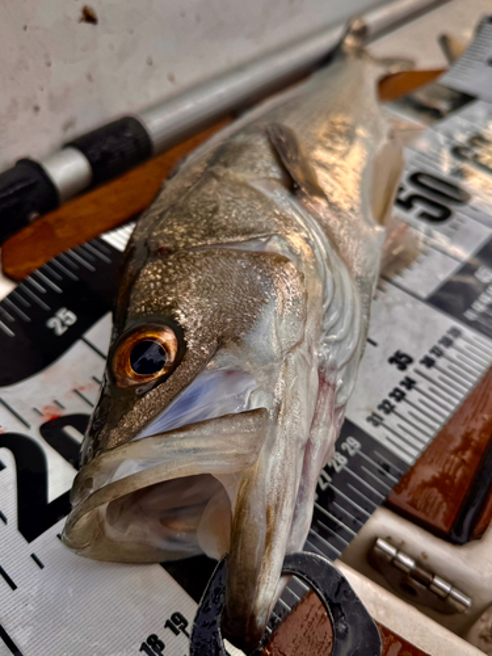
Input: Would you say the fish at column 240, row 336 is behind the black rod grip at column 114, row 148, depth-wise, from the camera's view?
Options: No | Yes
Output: No
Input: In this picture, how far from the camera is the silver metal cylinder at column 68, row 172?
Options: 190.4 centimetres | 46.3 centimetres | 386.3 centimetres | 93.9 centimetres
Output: 46.3 centimetres
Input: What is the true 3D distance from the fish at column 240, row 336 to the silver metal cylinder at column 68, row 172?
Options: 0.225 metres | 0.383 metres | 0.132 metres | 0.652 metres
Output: 0.225 metres
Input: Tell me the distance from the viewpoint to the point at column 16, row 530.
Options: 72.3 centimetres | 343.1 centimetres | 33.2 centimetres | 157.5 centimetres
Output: 33.2 centimetres
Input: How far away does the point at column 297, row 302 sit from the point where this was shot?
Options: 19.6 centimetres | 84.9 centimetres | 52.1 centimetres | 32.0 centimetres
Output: 32.0 centimetres
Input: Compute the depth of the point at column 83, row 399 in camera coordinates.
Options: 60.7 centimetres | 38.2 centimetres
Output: 38.2 centimetres
